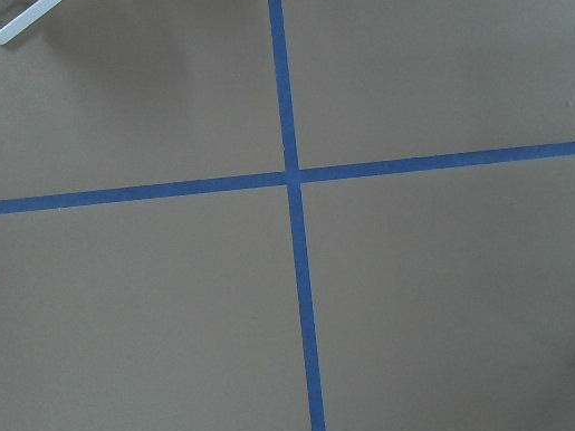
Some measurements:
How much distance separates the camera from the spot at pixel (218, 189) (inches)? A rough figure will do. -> Roughly 15 inches.
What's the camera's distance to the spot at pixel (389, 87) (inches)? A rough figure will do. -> Roughly 15 inches.
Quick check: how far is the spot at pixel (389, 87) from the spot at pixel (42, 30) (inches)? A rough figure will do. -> Roughly 10 inches.
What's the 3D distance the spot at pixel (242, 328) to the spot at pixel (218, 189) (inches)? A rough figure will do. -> Roughly 4 inches.
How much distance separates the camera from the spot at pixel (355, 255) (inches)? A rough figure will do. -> Roughly 15 inches.
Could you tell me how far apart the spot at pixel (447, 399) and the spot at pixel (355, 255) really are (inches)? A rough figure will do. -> Roughly 5 inches.
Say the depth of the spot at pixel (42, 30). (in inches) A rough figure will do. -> Roughly 15 inches.
